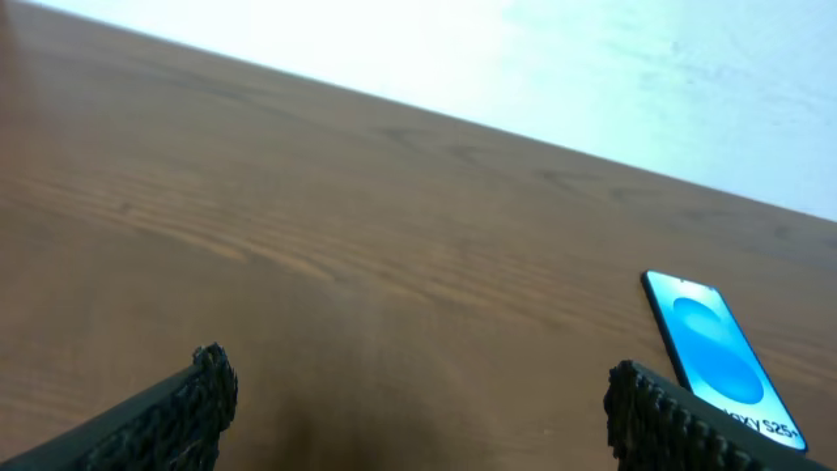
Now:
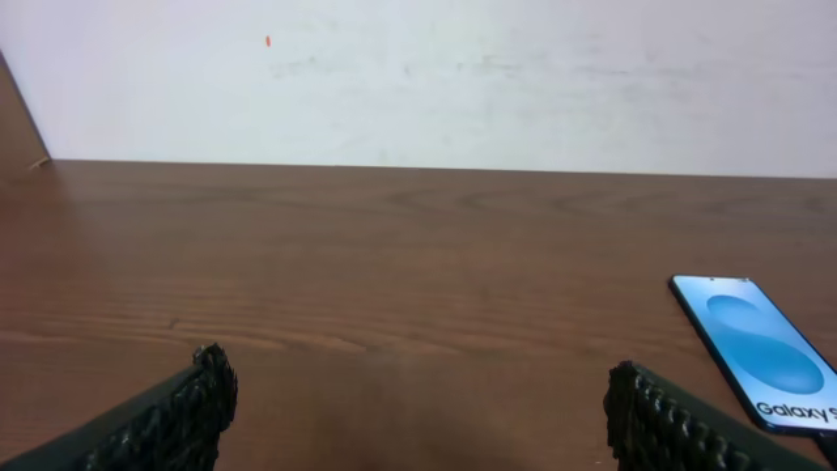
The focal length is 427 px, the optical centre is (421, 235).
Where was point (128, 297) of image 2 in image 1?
[78, 170]
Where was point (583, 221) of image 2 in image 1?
[572, 200]
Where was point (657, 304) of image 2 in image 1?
[627, 294]
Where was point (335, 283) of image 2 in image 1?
[311, 204]
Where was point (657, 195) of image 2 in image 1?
[645, 191]
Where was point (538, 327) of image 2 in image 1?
[510, 292]
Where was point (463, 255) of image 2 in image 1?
[448, 206]
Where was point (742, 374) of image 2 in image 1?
[693, 375]
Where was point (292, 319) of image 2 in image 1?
[259, 232]
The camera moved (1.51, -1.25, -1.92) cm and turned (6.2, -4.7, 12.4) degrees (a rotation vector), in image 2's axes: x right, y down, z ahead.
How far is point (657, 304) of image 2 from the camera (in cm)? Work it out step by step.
In image 1: (627, 294)
Lens distortion: small
With the camera's turn undone = (627, 294) rotated by (-6.2, 4.7, -12.4) degrees = (689, 293)
Shift in x = 689 - 657 = 32 px
Pixels from centre = 689 - 421 = 268 px
Depth = (focal length * move right - pixels from centre * move ahead) / shift = (427 * 1.51 - 268 * (-1.92)) / 32 = (644.77 - (-514.56)) / 32 = 1159.33 / 32 = 36.2 cm
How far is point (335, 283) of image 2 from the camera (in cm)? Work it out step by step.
In image 1: (311, 204)
Lens distortion: small
With the camera's turn undone = (311, 204) rotated by (-6.2, 4.7, -12.4) degrees = (348, 270)
Shift in x = 348 - 335 = 13 px
Pixels from centre = 348 - 421 = -73 px
Depth = (focal length * move right - pixels from centre * move ahead) / shift = (427 * 1.51 - (-73) * (-1.92)) / 13 = (644.77 - 140.16) / 13 = 504.61 / 13 = 38.8 cm
